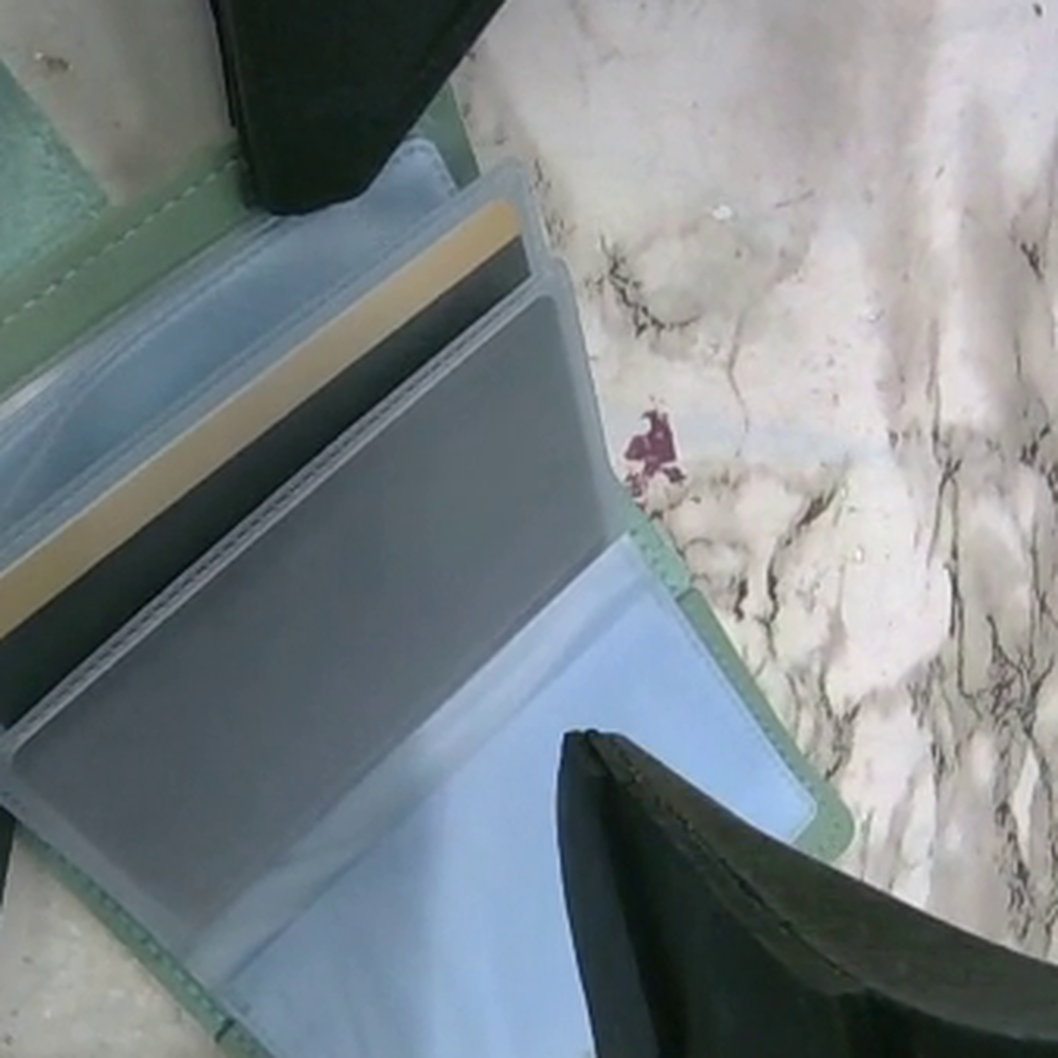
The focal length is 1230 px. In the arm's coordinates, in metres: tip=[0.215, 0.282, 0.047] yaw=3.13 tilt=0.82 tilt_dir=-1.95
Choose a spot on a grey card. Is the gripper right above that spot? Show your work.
Grey card: pixel (308, 627)
Spot straight below the gripper: (259, 736)
Offset right in the image ≈ 0.006 m
Offset up in the image ≈ 0.015 m
Image right, in the arm's axes = (cos(yaw), sin(yaw)) = (cos(3.13), sin(3.13)) = (-1.000, 0.012)
Image up, in the arm's axes = (-sin(yaw), cos(yaw)) = (-0.012, -1.000)
Move = offset right × image right + offset up × image up = 0.006 × (-1.000, 0.012) + 0.015 × (-0.012, -1.000) = (-0.006, -0.015) m
Target = tip + move = (0.215, 0.282) + (-0.006, -0.015) = (0.209, 0.267) m
Distance to move = √((-0.006)² + (-0.015)²) = 0.016 m
Lined up (within 0.02 m)? 0.016 < 0.02, so yes
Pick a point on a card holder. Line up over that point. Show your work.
Card holder: pixel (120, 251)
Spot straight below the gripper: (259, 736)
Offset right in the image ≈ -0.018 m
Offset up in the image ≈ 0.062 m
Image right, in the arm's axes = (cos(yaw), sin(yaw)) = (cos(3.13), sin(3.13)) = (-1.000, 0.012)
Image up, in the arm's axes = (-sin(yaw), cos(yaw)) = (-0.012, -1.000)
Move = offset right × image right + offset up × image up = -0.018 × (-1.000, 0.012) + 0.062 × (-0.012, -1.000) = (0.017, -0.062) m
Target = tip + move = (0.215, 0.282) + (0.017, -0.062) = (0.232, 0.220) m
Distance to move = √(0.017² + (-0.062)²) = 0.064 m
Lined up to begin with (within 0.02 m)? 0.064 ≥ 0.02, so no
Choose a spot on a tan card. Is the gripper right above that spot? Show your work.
Tan card: pixel (214, 455)
Spot straight below the gripper: (259, 736)
Offset right in the image ≈ -0.009 m
Offset up in the image ≈ 0.038 m
Image right, in the arm's axes = (cos(yaw), sin(yaw)) = (cos(3.13), sin(3.13)) = (-1.000, 0.012)
Image up, in the arm's axes = (-sin(yaw), cos(yaw)) = (-0.012, -1.000)
Move = offset right × image right + offset up × image up = -0.009 × (-1.000, 0.012) + 0.038 × (-0.012, -1.000) = (0.009, -0.038) m
Target = tip + move = (0.215, 0.282) + (0.009, -0.038) = (0.224, 0.244) m
Distance to move = √(0.009² + (-0.038)²) = 0.039 m
Lined up (within 0.02 m)? 0.039 ≥ 0.02, so no
